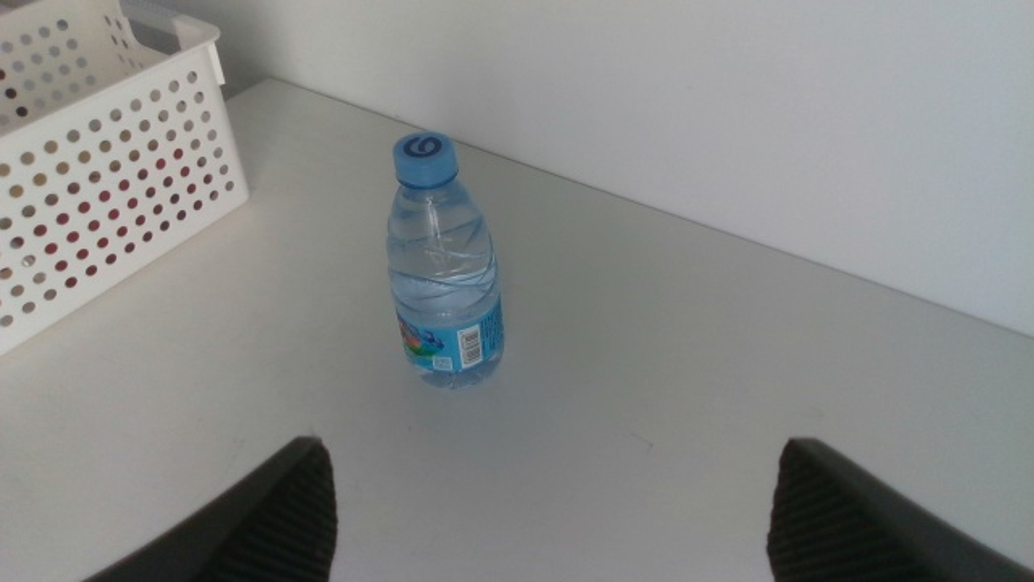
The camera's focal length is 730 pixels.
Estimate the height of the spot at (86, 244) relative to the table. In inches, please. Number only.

2.1

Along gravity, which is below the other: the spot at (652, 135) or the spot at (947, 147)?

spot at (652, 135)

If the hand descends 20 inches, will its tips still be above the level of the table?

No

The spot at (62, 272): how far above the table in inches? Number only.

1.7

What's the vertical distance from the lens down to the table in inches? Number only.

14.2

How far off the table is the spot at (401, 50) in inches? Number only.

3.6

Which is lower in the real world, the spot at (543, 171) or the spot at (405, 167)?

spot at (543, 171)

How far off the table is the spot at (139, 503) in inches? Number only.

0.0

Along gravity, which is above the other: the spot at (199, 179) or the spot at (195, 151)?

spot at (195, 151)

